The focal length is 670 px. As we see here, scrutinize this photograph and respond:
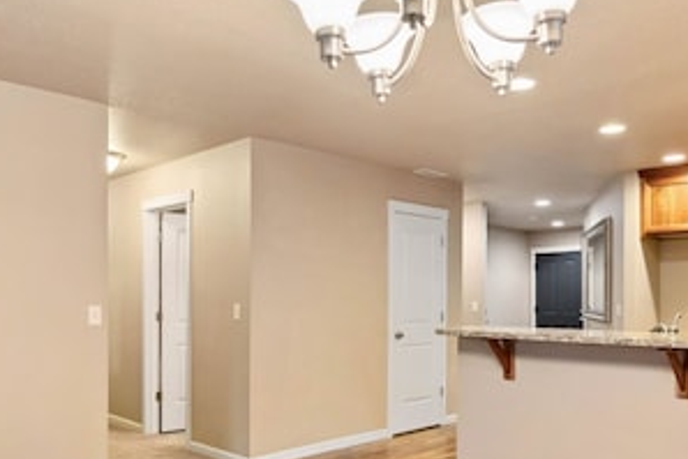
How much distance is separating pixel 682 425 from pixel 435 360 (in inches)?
131

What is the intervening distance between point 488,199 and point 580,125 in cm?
335

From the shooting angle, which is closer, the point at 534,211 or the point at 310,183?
the point at 310,183

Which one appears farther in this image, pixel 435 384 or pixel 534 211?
pixel 534 211

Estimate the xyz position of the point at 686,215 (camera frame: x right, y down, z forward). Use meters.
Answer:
(2.87, -0.10, 5.53)

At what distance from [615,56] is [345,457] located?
10.9 ft

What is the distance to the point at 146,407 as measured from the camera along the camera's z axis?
19.5 feet

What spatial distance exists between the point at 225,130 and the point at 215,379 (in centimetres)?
183

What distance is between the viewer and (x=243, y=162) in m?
4.90

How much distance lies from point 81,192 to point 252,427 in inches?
75.6

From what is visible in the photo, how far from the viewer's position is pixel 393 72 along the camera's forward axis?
7.15ft

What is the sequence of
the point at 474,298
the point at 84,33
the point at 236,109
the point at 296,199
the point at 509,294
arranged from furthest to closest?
the point at 509,294 > the point at 474,298 > the point at 296,199 > the point at 236,109 > the point at 84,33

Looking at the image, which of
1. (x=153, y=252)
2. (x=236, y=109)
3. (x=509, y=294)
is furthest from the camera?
(x=509, y=294)

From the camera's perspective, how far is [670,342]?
2839 millimetres

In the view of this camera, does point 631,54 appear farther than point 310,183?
No

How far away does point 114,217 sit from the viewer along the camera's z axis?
652 cm

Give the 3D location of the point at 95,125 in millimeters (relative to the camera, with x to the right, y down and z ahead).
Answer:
(-1443, -583, 4114)

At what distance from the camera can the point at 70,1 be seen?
9.00 feet

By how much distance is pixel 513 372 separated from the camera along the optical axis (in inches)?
141

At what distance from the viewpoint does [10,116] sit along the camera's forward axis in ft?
12.5

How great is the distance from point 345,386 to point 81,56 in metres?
3.11

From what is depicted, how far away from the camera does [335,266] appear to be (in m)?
5.33

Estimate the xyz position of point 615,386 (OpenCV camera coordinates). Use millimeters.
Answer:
(1332, 773, 3150)
